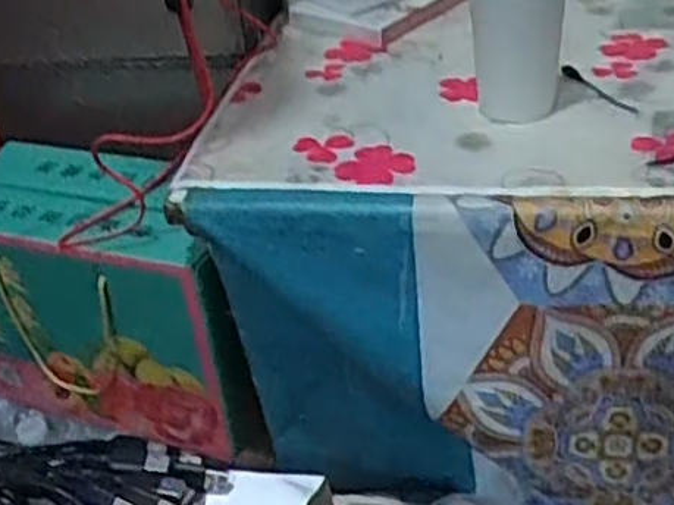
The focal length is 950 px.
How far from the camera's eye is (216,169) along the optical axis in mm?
793

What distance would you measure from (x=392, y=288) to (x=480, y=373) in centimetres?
10.5

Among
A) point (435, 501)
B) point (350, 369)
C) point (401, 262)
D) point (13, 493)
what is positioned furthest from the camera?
point (435, 501)

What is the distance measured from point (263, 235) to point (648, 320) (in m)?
0.306

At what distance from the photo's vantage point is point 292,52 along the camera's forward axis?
0.945 m

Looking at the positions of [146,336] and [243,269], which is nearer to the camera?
[243,269]

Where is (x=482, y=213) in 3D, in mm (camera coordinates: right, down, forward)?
(109, -29, 709)

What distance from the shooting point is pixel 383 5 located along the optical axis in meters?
0.968

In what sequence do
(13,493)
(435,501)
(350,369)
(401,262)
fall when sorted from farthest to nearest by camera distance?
(435,501) > (350,369) > (401,262) > (13,493)

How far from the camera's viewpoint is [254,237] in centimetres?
74.6

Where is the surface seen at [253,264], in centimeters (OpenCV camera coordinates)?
(-6.8, 1.0, 76.5)

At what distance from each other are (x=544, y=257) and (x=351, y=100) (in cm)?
24.7

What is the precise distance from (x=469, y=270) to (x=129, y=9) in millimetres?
424

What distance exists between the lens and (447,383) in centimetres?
79.3

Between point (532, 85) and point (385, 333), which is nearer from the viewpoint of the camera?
point (385, 333)

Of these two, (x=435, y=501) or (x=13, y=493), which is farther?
(x=435, y=501)

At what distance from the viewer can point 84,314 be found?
0.889 metres

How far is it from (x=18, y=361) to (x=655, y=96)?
2.196 ft

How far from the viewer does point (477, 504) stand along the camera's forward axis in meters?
0.916

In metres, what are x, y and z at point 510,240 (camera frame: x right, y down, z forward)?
(0.130, -0.009, 0.710)

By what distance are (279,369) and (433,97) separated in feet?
0.931

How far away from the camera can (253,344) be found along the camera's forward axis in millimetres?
838

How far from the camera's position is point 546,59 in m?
0.848
